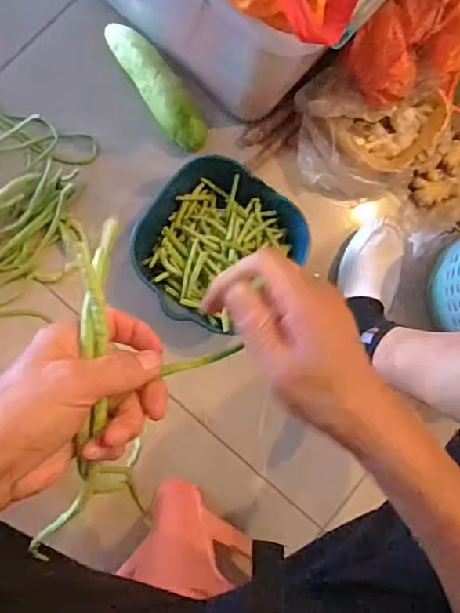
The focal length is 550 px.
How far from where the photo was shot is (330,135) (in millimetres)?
760

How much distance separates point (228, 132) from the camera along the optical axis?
0.80 metres

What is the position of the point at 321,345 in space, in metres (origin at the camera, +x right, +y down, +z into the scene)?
(0.053, 0.022, 0.316)

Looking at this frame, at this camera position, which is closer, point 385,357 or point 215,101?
point 385,357

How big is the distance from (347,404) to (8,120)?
0.70 m

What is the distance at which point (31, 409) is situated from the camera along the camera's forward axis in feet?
0.95

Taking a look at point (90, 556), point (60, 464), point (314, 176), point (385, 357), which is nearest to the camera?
point (60, 464)

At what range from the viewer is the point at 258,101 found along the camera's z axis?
0.77 metres

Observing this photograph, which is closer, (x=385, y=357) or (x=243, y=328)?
(x=243, y=328)

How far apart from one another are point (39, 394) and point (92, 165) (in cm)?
56.2

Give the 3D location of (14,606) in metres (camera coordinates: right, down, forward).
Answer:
(-0.148, 0.205, 0.383)

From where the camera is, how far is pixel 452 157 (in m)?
0.85

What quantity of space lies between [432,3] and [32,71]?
55.3 cm

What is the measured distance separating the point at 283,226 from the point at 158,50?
307mm

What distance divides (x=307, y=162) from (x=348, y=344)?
538mm

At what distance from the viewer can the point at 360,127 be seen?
809mm

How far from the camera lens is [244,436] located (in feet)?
2.61

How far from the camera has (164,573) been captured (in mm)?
553

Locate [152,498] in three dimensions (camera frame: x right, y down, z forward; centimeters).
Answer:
(-10.7, 26.5, 76.6)

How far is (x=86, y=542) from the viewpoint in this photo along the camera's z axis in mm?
735

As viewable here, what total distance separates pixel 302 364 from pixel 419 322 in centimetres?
57.5

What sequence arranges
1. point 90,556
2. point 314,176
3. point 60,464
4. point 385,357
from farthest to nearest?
point 314,176
point 90,556
point 385,357
point 60,464

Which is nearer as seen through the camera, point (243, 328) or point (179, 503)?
point (243, 328)
